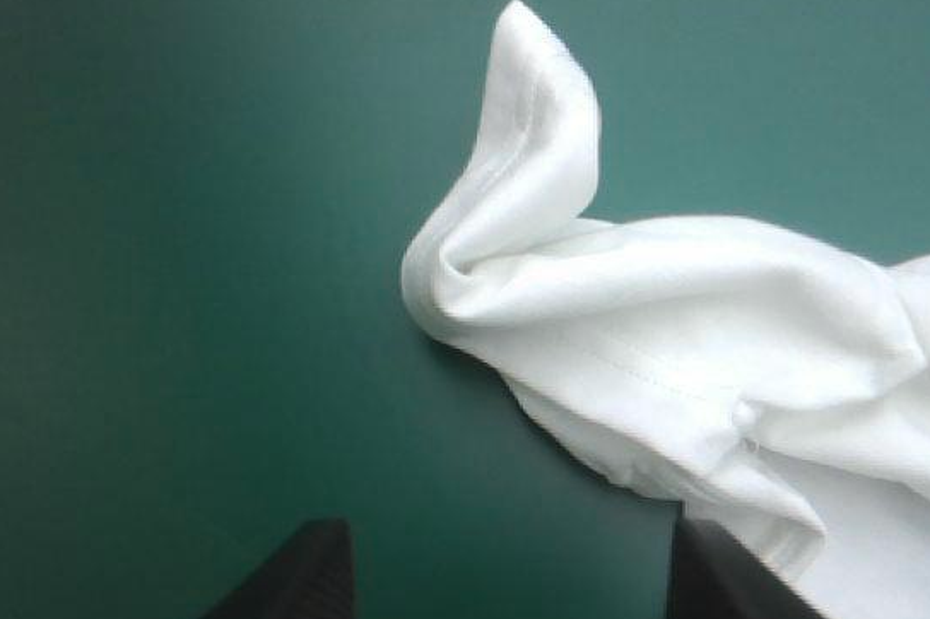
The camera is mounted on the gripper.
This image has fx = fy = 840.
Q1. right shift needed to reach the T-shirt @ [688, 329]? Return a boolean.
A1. true

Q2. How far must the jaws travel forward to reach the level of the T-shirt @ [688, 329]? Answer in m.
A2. 0.098 metres

